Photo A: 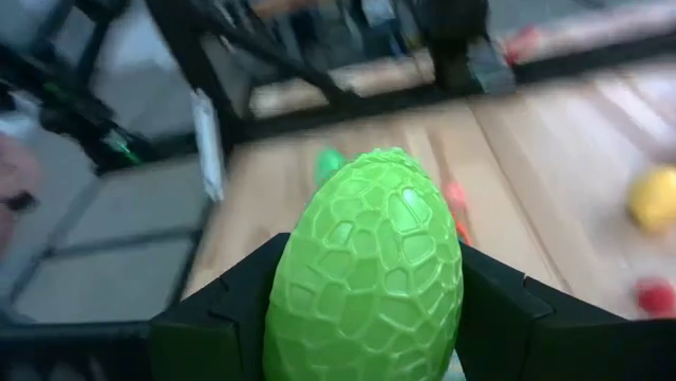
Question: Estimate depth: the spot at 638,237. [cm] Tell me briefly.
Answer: Close to 30.5 cm.

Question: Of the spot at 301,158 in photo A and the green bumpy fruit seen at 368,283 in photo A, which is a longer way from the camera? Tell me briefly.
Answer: the spot at 301,158 in photo A

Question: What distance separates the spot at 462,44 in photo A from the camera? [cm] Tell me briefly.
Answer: About 46.0 cm from the camera.

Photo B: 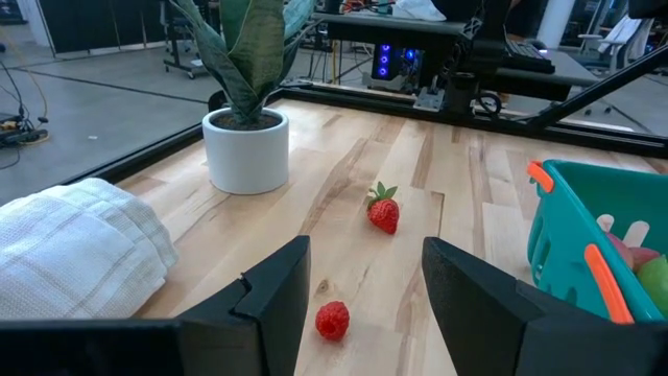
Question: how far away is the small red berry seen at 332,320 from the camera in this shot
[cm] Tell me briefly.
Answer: Around 25.3 cm.

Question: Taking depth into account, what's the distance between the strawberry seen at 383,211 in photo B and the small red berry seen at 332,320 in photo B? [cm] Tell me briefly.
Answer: The distance is about 15.4 cm.

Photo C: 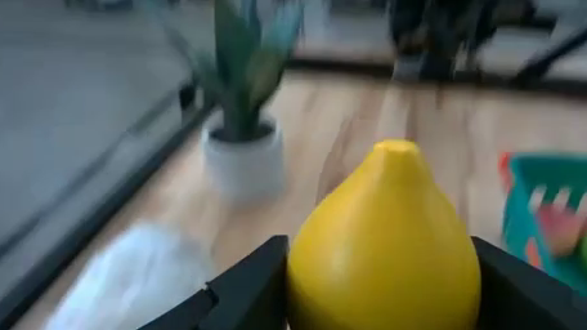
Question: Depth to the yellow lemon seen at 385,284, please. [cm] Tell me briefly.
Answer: Estimated at 7.8 cm.

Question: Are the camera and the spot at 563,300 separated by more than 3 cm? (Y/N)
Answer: Y

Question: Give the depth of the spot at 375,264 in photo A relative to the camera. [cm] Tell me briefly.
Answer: About 7.0 cm from the camera.

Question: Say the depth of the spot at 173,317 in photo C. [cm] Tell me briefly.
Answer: Roughly 6.6 cm from the viewpoint.

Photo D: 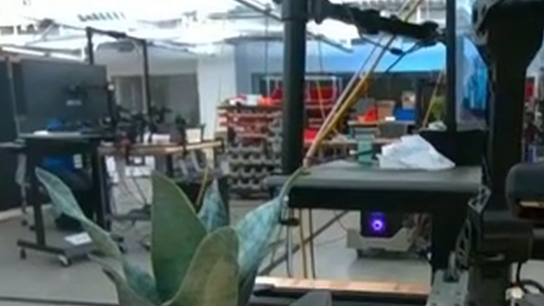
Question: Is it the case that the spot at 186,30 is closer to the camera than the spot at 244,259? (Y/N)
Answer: N

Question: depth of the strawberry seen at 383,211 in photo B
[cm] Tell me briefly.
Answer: The strawberry seen at 383,211 in photo B sits about 37.7 cm away.

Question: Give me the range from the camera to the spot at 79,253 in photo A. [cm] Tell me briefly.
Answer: The spot at 79,253 in photo A sits about 166.5 cm away.

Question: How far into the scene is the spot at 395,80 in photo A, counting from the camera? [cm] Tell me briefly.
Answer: It's roughly 59.3 cm from the lens.

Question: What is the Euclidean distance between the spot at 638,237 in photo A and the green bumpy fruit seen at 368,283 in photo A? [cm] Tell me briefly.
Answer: It comes to 35.5 cm.

